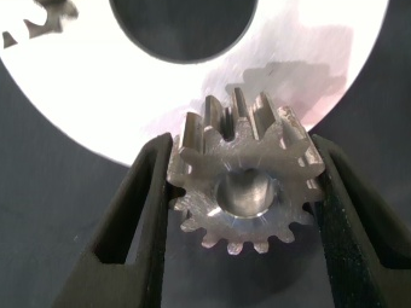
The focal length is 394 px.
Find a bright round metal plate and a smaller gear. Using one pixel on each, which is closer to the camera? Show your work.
Bright round metal plate: at (305, 52), depth: about 14.1 cm
Smaller gear: at (242, 190), depth: about 10.9 cm
Depths: 10.9 < 14.1
Closer to the camera: smaller gear
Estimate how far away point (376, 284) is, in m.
0.07
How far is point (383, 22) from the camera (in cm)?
14.1
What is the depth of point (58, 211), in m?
0.17
